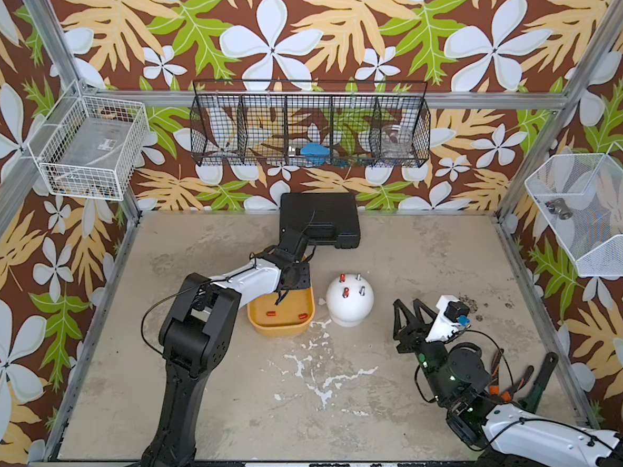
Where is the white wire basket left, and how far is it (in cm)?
(103, 157), 83.6 cm
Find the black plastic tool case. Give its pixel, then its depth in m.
(305, 217), 1.158 m
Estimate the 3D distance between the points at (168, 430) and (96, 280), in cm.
59.3
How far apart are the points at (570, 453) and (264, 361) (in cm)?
60.7
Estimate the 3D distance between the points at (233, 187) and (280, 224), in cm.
19.8
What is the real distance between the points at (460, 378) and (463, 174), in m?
0.740
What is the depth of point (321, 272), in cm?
108.6
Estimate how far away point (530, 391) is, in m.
0.877
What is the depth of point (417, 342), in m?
0.719
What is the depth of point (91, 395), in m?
0.872
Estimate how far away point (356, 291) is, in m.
0.907
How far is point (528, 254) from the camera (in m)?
1.143
